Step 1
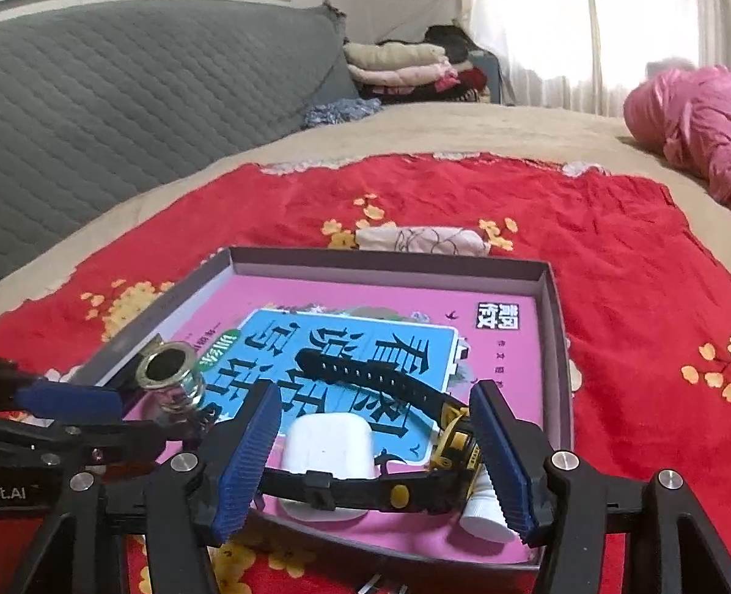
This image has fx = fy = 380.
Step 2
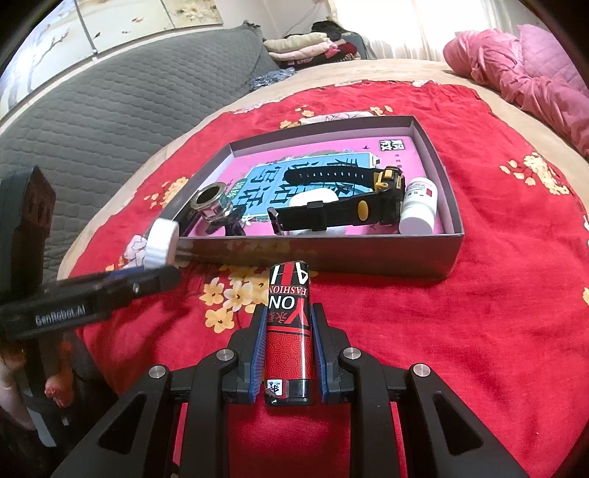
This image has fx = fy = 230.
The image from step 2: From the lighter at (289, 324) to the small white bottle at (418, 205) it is 4.4 inches.
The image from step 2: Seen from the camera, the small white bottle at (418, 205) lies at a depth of 5.3 inches.
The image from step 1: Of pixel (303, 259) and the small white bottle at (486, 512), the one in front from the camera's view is the small white bottle at (486, 512).
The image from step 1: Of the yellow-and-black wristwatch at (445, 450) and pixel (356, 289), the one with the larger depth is pixel (356, 289).
